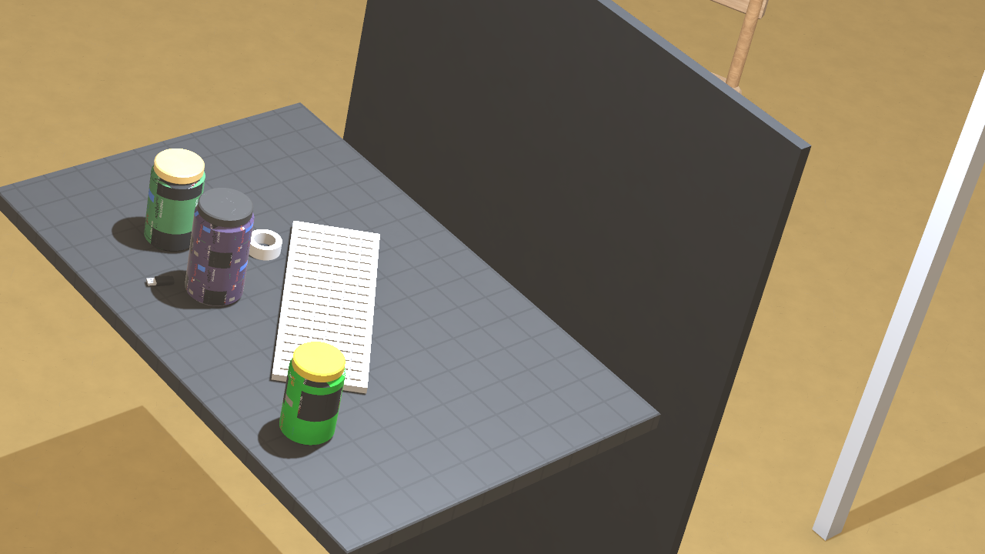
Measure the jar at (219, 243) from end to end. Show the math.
Real size ≈ 16.5 cm
Endpoints: (211, 304), (227, 189)
Apparent size = √((227 - 211)² + (304 - 189)²) = 116 px
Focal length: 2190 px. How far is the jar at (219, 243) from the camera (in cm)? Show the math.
Distance from the camera = focal length × real size / apparent size = 2190 × 16.5 / 116 = 311.5 cm
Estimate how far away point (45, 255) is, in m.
3.121
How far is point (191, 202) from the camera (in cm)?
309.7
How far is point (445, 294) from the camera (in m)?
3.185
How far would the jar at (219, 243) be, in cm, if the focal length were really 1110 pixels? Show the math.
Distance from the camera = focal length × real size / apparent size = 1110 × 16.5 / 116 = 157.9 cm
